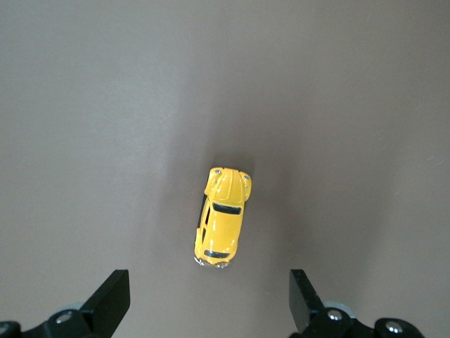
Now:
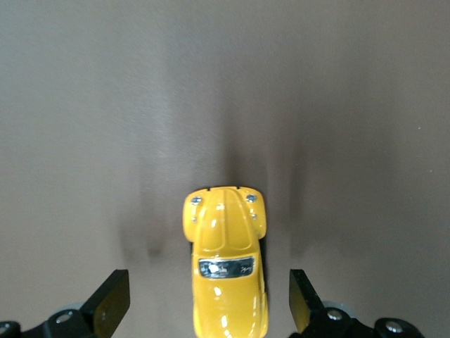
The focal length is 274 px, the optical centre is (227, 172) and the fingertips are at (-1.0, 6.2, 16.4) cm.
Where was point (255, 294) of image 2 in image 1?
[237, 229]
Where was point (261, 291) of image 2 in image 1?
[239, 227]
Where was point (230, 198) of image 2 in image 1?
[235, 175]
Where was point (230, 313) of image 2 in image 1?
[219, 236]
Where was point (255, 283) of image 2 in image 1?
[239, 221]
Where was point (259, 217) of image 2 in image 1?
[248, 189]
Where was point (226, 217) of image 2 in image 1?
[232, 184]
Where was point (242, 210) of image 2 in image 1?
[241, 183]
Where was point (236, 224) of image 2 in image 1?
[236, 189]
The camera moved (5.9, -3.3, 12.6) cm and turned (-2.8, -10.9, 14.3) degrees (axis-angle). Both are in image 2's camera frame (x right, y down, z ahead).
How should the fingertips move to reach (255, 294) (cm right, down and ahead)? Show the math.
Match in image 1: (237, 229)
Lens distortion: small
Corrected for the turn = (237, 229) rotated by (2.8, 10.9, -14.3) degrees = (302, 206)
Disparity in y = 206 - 294 = -88 px
Pixels from centre = 206 - 172 = 34 px
Depth = (focal length * move down - pixels from centre * move ahead) / disparity = (274 * (-3.3) - 34 * 12.6) / (-88) = (-904.2 - 428.4) / (-88) = -1332.6 / (-88) = 15.1 cm
Right of the camera = (x - centre x) * depth / focal length = (255 - 227) * 15.1 / 274 = 1.5 cm
Down from the camera = (y - centre y) * depth / focal length = (294 - 172) * 15.1 / 274 = 6.7 cm
Offset = (right, down, depth) - fingertips = (1.5, 6.7, 15.1) - (-1.0, 6.2, 16.4) = (2.5, 0.5, -1.3) cm
Between the fingers? maybe
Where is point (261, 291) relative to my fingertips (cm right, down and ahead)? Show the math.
Match in image 1: (239, 227)
Lens distortion: small
Corrected for the turn = (239, 227) rotated by (2.8, 10.9, -14.3) degrees = (303, 203)
Disparity in y = 203 - 291 = -88 px
Pixels from centre = 203 - 172 = 31 px
Depth = (focal length * move down - pixels from centre * move ahead) / disparity = (274 * (-3.3) - 31 * 12.6) / (-88) = (-904.2 - 390.6) / (-88) = -1294.8 / (-88) = 14.7 cm
Right of the camera = (x - centre x) * depth / focal length = (261 - 227) * 14.7 / 274 = 1.8 cm
Down from the camera = (y - centre y) * depth / focal length = (291 - 172) * 14.7 / 274 = 6.4 cm
Offset = (right, down, depth) - fingertips = (1.8, 6.4, 14.7) - (-1.0, 6.2, 16.4) = (2.8, 0.2, -1.7) cm
Between the fingers? maybe
